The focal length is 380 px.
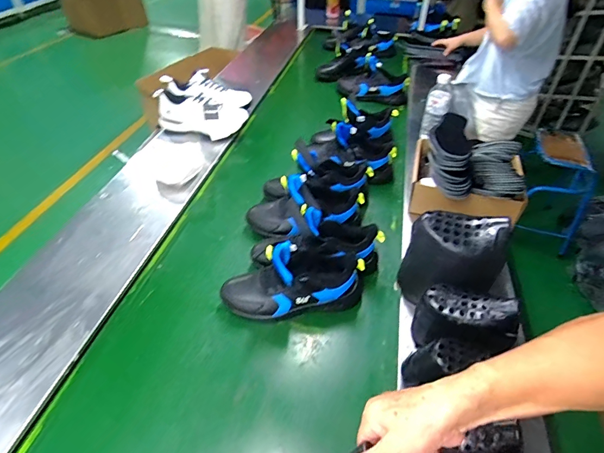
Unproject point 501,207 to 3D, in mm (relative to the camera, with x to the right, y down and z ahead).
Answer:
(487, -47, 893)

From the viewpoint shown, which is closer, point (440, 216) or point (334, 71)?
point (440, 216)

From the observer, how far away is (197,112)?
1223mm

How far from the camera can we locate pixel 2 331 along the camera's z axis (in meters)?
0.736

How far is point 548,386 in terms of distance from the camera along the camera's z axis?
34.2cm

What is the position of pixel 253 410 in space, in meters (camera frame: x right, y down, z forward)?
(-0.084, 0.327, 0.698)

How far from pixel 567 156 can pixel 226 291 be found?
164.2cm

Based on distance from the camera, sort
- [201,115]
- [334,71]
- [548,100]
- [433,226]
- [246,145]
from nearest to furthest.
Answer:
[433,226] → [201,115] → [246,145] → [334,71] → [548,100]

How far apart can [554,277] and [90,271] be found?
193.2cm

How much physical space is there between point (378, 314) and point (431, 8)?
2.245 meters

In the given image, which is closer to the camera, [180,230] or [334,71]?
[180,230]

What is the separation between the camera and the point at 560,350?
0.348 meters

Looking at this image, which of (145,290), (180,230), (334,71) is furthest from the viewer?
(334,71)

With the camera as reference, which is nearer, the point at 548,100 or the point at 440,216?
the point at 440,216

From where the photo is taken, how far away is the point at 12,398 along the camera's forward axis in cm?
66.7

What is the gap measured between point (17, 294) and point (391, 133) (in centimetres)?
107.7

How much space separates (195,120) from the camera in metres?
1.235

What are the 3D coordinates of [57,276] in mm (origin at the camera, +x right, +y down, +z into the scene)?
(-517, 103, 838)

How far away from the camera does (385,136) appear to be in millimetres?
1205

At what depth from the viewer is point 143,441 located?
0.638 metres

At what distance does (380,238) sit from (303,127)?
2.228ft

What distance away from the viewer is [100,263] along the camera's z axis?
86.7 cm

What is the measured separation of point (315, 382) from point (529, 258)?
1.573 metres
